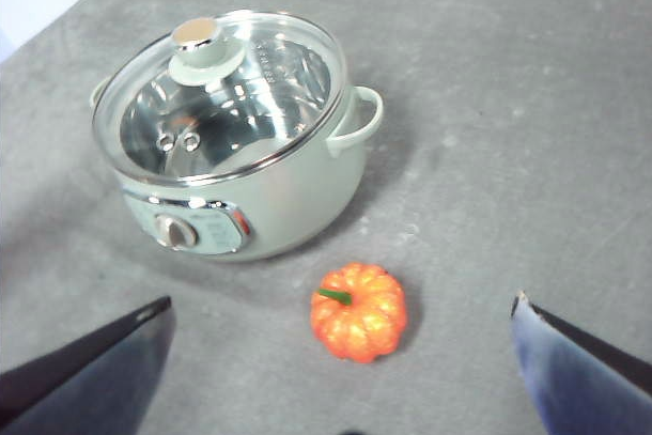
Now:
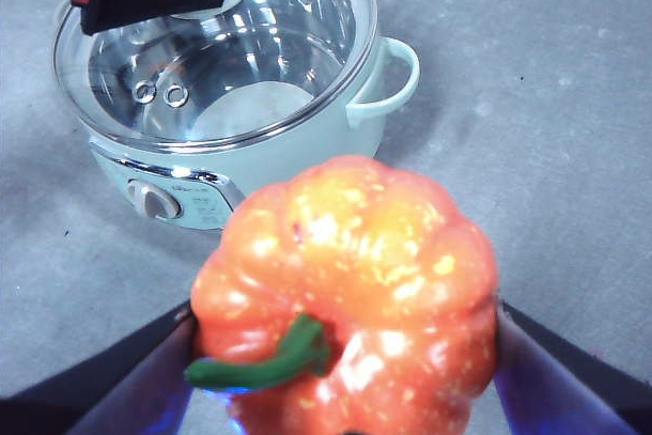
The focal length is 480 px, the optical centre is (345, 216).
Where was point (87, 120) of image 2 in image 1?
[120, 168]
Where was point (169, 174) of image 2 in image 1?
[187, 206]
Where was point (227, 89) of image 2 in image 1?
[233, 147]
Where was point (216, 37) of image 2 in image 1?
[222, 105]
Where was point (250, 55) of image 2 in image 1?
[250, 117]
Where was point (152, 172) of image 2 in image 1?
[174, 205]
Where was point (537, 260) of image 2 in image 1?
[505, 257]
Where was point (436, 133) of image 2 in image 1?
[412, 164]
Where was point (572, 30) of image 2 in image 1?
[520, 71]
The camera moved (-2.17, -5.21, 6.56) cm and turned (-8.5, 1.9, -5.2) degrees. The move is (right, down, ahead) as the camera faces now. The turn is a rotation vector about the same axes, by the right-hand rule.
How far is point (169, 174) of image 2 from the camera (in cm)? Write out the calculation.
Same point in image 1: (187, 206)
Lens distortion: small
Without the rotation = (187, 206) rotated by (8.5, -1.9, 5.2) degrees = (171, 118)
Shift in y = 118 - 174 = -56 px
Pixels from centre = 118 - 216 = -98 px
Depth = (focal length * move down - pixels from centre * move ahead) / shift = (480 * (-5.21) - (-98) * 6.56) / (-56) = (-2500.8 - (-642.88)) / (-56) = -1857.92 / (-56) = 33.2 cm
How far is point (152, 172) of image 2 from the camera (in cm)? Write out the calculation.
Same point in image 1: (174, 205)
Lens distortion: small
Without the rotation = (174, 205) rotated by (8.5, -1.9, 5.2) degrees = (158, 116)
Shift in y = 116 - 172 = -56 px
Pixels from centre = 116 - 216 = -100 px
Depth = (focal length * move down - pixels from centre * move ahead) / shift = (480 * (-5.21) - (-100) * 6.56) / (-56) = (-2500.8 - (-656)) / (-56) = -1844.8 / (-56) = 32.9 cm
